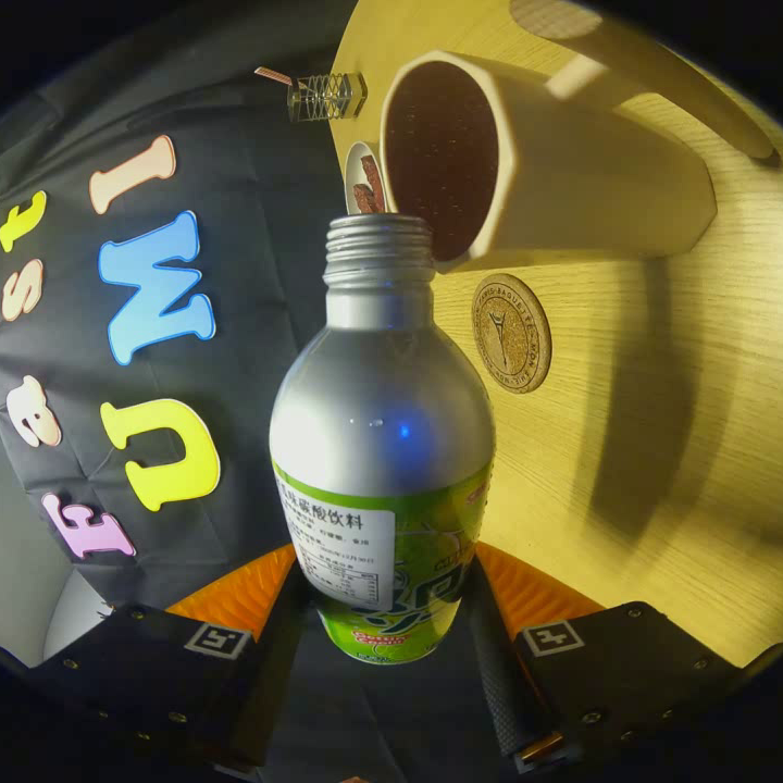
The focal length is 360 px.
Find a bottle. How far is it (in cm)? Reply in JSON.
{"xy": [380, 414], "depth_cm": 7.7}
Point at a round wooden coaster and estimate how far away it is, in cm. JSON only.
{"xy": [510, 317], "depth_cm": 24.0}
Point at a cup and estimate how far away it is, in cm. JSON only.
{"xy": [530, 172], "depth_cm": 5.5}
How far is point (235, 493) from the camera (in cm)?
75.2
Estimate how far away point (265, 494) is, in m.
0.764
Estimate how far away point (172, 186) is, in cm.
55.6
